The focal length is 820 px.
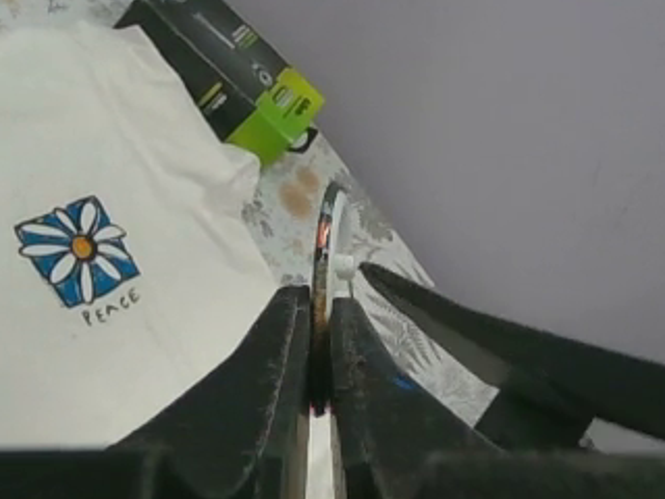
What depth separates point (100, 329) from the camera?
1.778 ft

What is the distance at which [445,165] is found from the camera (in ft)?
2.78

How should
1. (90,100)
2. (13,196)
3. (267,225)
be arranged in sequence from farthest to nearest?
(267,225), (90,100), (13,196)

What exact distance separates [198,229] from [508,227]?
13.57 inches

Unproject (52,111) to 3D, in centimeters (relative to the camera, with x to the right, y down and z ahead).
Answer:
(-21.0, -10.4, 60.4)

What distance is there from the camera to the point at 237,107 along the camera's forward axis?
0.71m

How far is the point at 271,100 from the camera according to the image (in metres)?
0.73

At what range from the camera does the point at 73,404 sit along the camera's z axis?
19.76 inches

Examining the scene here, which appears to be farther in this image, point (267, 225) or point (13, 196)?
point (267, 225)

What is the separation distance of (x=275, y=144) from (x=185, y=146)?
8.6cm

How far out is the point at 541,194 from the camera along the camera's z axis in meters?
0.81

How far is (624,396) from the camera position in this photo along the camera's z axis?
247mm

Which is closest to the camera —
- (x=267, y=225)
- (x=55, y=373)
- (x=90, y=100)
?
(x=55, y=373)

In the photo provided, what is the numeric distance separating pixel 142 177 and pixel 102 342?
15.3 centimetres

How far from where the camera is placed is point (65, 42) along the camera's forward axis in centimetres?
64.0

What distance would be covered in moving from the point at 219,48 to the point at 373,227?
24.1 centimetres

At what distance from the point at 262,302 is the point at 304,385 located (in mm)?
551

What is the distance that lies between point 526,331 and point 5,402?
32.7 centimetres

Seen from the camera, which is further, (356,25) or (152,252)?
(356,25)

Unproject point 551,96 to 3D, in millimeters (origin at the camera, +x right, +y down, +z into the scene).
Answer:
(210, -147, 777)

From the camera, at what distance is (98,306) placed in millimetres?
550

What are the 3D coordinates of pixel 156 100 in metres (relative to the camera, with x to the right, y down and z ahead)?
(-0.147, -0.125, 0.677)

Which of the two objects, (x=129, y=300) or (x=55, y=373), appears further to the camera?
(x=129, y=300)
